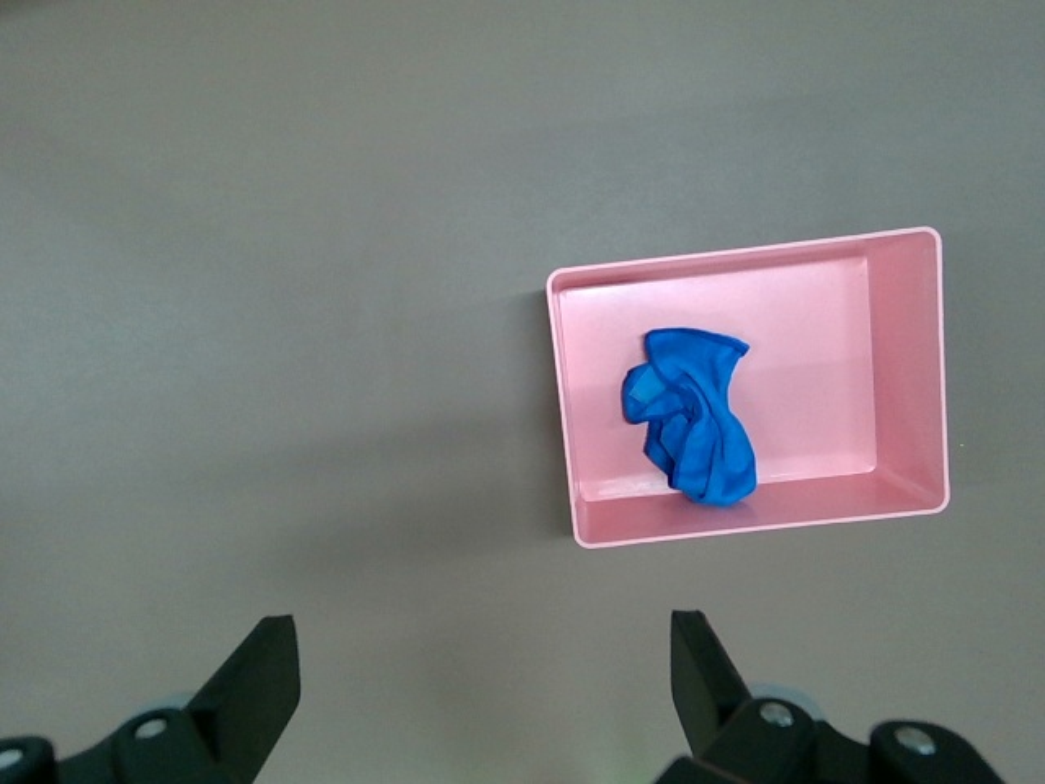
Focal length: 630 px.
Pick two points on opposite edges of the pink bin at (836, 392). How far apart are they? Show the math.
Physical span ≈ 33.6 cm
Edges: (561, 410), (943, 368)
Span in the image = √((943 − 561)² + (410 − 368)²) = 384 px
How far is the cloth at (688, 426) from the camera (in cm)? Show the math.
Physical span ≈ 16.1 cm
Edges: (683, 329), (693, 499)
Span in the image = √((693 − 683)² + (499 − 329)²) = 170 px
Distance = focal length × physical span ÷ span in the image = 630 × 16.1 ÷ 170 = 59.7 cm
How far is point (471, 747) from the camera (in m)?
0.685
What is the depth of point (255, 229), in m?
0.621
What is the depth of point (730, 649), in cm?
65.8
